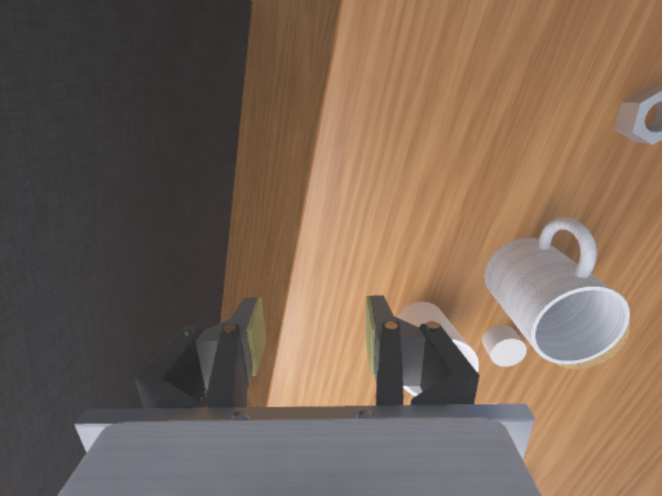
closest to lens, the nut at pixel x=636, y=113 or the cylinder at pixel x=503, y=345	nut
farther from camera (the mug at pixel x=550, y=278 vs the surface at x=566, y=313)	surface at x=566, y=313
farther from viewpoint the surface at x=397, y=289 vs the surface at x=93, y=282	surface at x=93, y=282
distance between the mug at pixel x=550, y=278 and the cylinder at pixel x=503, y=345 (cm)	11.8
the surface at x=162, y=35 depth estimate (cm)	55.0
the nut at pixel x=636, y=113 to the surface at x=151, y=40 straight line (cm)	59.5
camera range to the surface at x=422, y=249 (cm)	35.5
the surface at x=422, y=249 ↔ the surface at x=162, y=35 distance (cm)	52.2
